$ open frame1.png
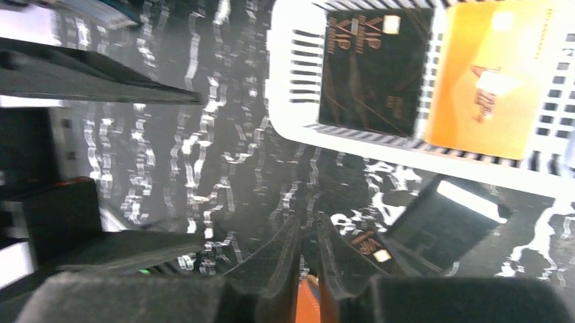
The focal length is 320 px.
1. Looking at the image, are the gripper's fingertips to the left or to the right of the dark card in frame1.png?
Left.
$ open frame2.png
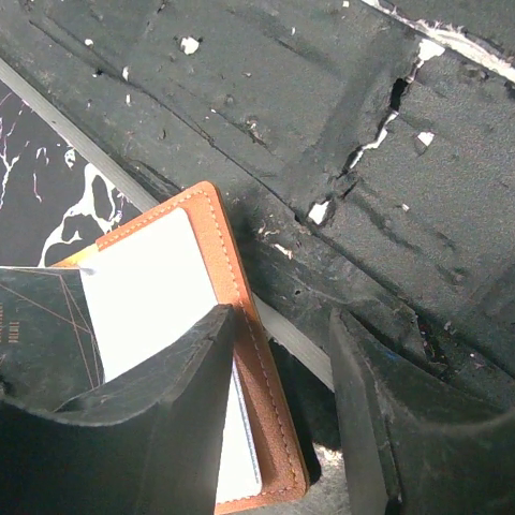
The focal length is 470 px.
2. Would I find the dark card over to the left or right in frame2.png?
Left.
